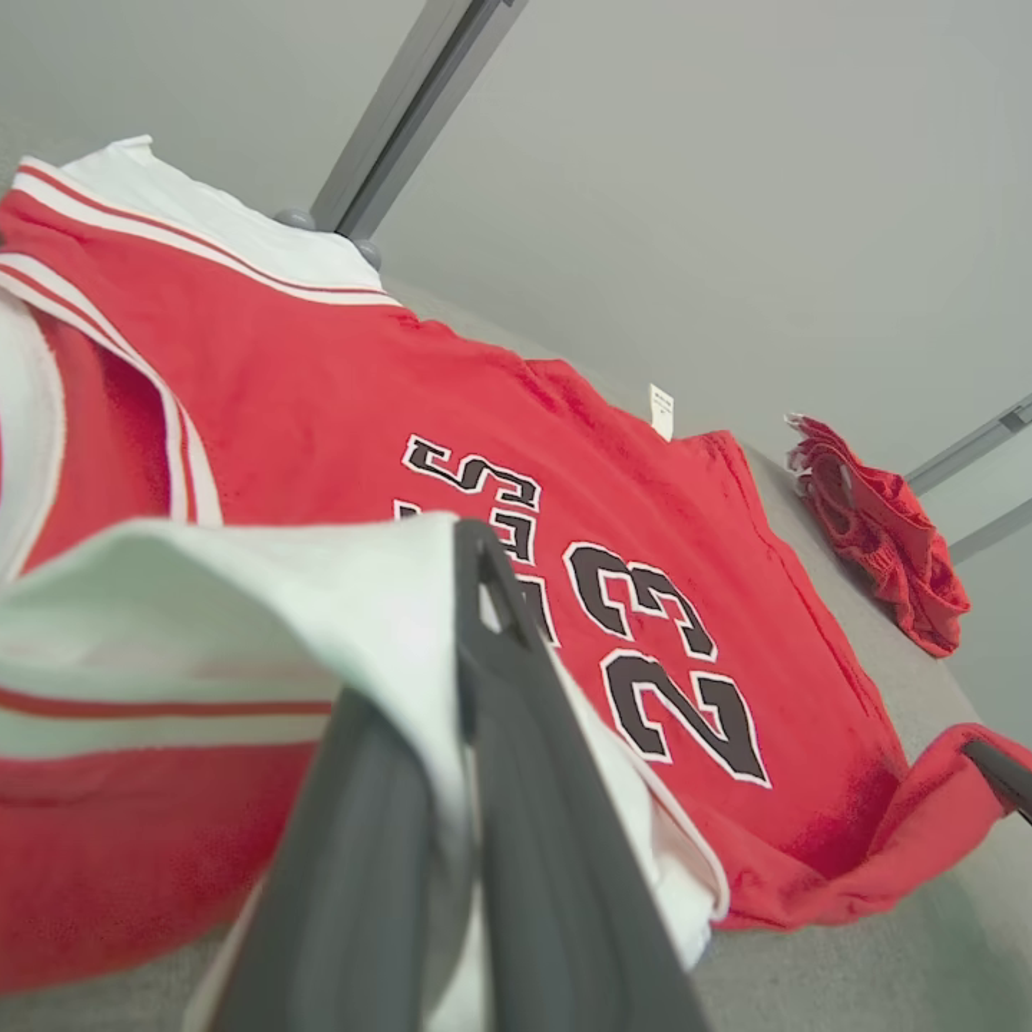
The longest visible dimension of the red fabric at column 860, row 499 is 0.208 m.
The straight-line distance between the red fabric at column 860, row 499 and the red garment at column 198, row 377 is 0.473 m.
The camera is separated from the red fabric at column 860, row 499 by 0.512 m.
To grasp the red fabric at column 860, row 499, the gripper must open about 0.063 m.
